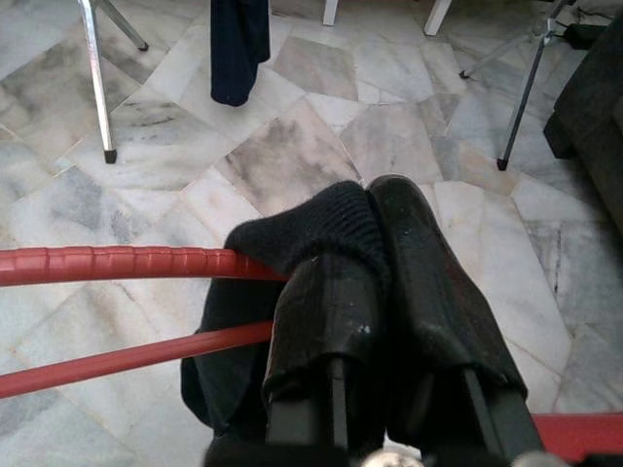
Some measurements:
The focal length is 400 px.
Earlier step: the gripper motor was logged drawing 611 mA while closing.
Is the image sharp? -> No, somewhat soft and grainy
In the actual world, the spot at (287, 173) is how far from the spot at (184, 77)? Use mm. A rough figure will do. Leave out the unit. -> 419
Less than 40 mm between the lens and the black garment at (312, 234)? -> no
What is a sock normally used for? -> It is worn on the foot to keep it warm and comfortable.
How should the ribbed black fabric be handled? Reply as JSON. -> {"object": "ribbed black fabric", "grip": "gentle but secure pinch", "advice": "lift slowly so it doesn't snag on the red bars"}
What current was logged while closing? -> 611 mA
